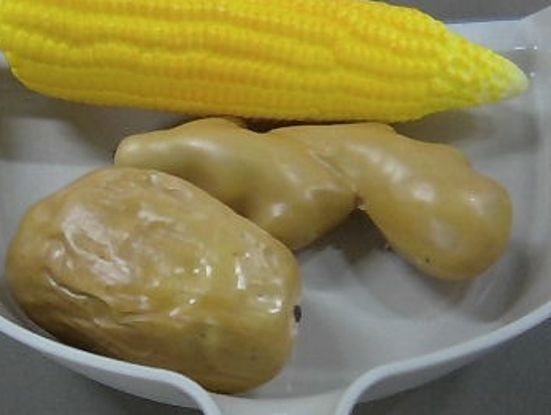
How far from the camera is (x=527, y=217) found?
0.264 metres

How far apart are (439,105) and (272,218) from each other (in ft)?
0.236

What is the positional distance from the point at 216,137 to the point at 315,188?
36 mm

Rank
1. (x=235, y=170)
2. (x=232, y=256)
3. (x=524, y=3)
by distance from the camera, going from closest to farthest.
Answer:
(x=232, y=256)
(x=235, y=170)
(x=524, y=3)

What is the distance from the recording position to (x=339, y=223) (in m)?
0.254

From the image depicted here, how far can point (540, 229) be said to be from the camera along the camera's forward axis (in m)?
0.259

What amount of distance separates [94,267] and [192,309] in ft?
0.102

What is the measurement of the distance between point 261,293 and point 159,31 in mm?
98

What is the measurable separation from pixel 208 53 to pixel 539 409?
166 mm

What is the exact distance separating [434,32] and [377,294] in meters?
0.089

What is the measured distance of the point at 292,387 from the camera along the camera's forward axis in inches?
9.27

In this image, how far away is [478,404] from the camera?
0.257 meters

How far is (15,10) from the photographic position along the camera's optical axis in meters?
0.248

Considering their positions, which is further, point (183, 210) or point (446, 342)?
point (446, 342)

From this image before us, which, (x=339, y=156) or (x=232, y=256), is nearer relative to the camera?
(x=232, y=256)

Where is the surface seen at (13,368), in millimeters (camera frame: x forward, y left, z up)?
(259, 95, -58)

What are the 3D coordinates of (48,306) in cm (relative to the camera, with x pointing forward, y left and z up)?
(21.0, 6.6, -2.9)

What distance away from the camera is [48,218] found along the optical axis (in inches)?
8.44

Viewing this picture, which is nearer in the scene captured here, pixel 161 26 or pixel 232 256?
pixel 232 256

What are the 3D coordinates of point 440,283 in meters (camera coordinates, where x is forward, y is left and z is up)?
(0.253, -0.056, -0.026)

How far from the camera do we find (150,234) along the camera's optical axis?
0.210 m

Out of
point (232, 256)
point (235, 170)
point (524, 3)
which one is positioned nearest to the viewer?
point (232, 256)

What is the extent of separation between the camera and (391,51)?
0.818 feet
